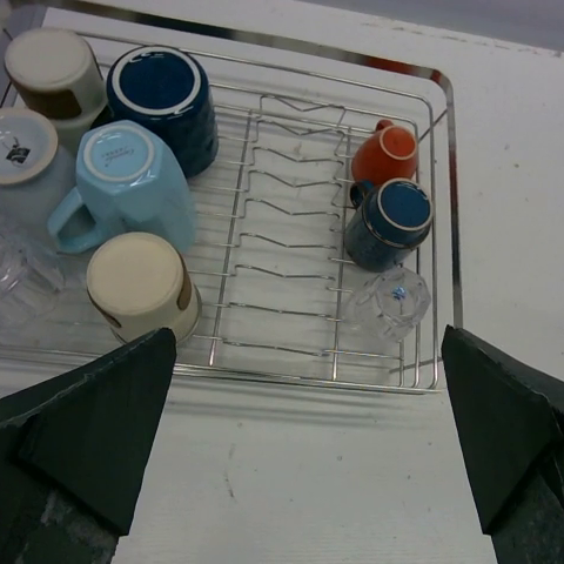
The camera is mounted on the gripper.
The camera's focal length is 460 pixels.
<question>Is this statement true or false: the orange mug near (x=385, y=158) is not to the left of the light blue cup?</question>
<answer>True.</answer>
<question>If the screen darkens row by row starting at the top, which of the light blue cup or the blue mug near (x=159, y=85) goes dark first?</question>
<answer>The blue mug.</answer>
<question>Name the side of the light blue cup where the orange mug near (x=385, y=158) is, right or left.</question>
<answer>Right.</answer>
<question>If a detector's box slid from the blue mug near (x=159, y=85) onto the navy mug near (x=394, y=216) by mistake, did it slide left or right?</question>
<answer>Right.</answer>
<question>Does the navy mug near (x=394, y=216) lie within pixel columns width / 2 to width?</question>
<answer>Yes.</answer>
